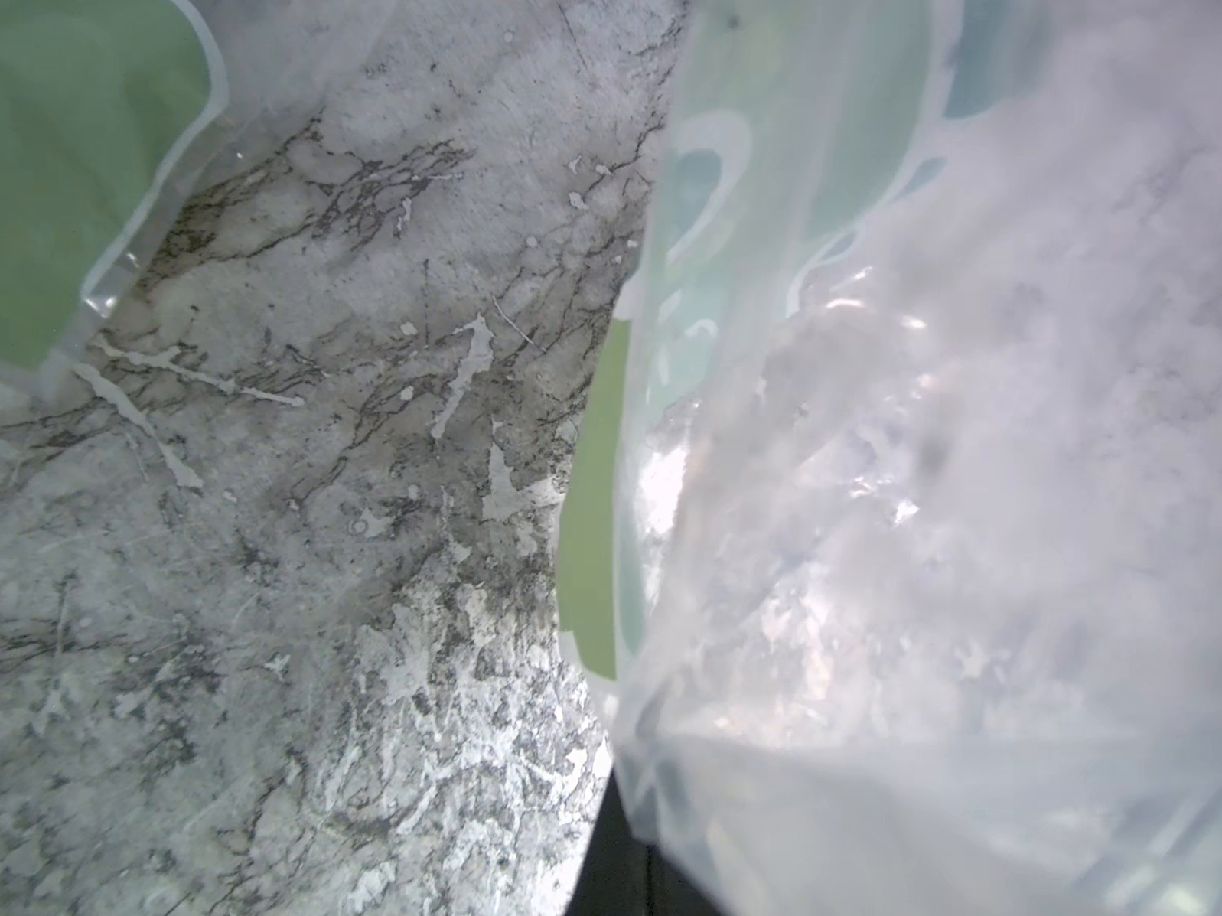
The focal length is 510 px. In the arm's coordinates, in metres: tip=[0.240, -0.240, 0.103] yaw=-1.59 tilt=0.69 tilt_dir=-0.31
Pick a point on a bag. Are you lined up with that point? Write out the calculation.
Bag: pixel (63, 109)
Where the gripper would land, going straight down: (578, 666)
Error right in the picture: about -0.142 m
Error up in the picture: about 0.141 m
Picture right, in the arm's axes = (cos(yaw), sin(yaw)) = (cos(-1.59), sin(-1.59)) = (-0.019, -1.000)
Picture up, in the arm's axes = (-sin(yaw), cos(yaw)) = (1.000, -0.019)
Move = error right * picture right + error up * picture up = -0.142 * (-0.019, -1.000) + 0.141 * (1.000, -0.019) = (0.144, 0.139) m
New position = tip + move = (0.240, -0.240) + (0.144, 0.139) = (0.384, -0.101) m
Distance to move = sqrt(0.144^2 + 0.139^2) = 0.200 m
Lined up (within 0.02 m)? 0.200 >= 0.02, so no
